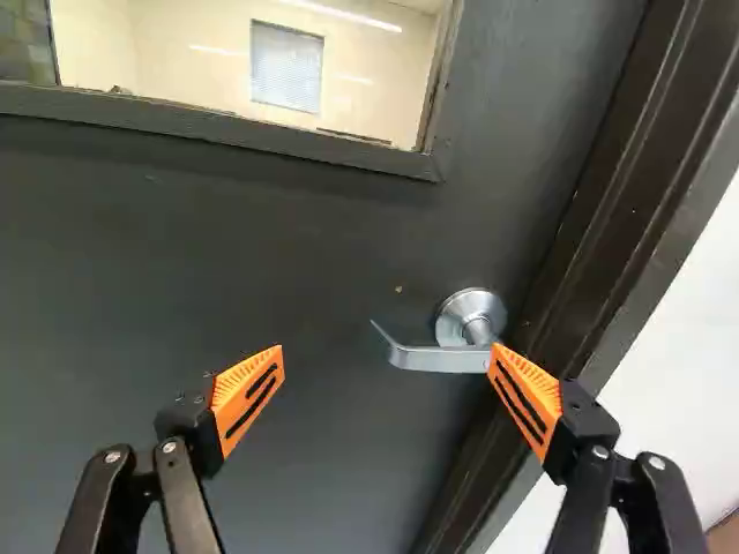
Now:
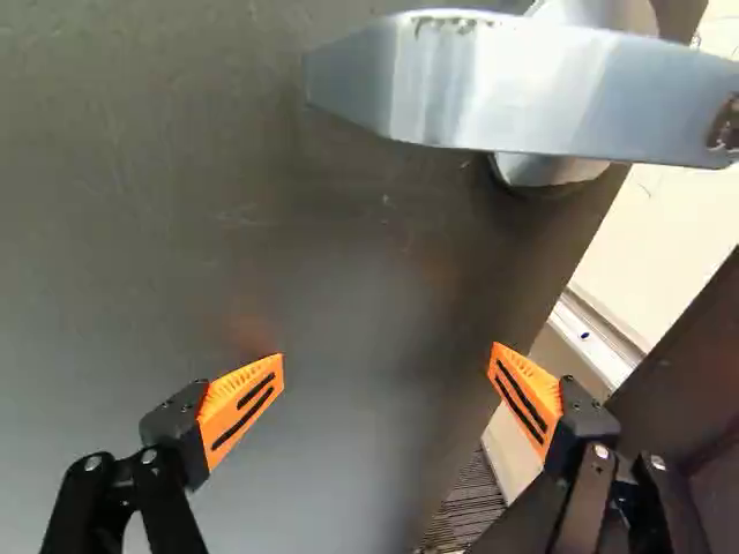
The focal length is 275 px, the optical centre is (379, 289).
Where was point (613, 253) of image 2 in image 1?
hidden
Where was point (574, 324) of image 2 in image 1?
hidden
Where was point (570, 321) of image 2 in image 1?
hidden
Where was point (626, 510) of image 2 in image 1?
on the gripper
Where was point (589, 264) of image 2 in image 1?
hidden
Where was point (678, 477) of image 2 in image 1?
on the gripper
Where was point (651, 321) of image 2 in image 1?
hidden
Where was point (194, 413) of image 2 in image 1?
on the gripper
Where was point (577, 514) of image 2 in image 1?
on the gripper
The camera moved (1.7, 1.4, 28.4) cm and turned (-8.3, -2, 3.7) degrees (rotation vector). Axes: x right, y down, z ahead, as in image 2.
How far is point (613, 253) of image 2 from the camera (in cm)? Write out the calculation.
Same point in image 1: hidden, so can't triangulate
Depth ≈ 49.2 cm
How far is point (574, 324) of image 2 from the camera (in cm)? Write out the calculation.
Same point in image 1: hidden, so can't triangulate
Depth ≈ 53.2 cm
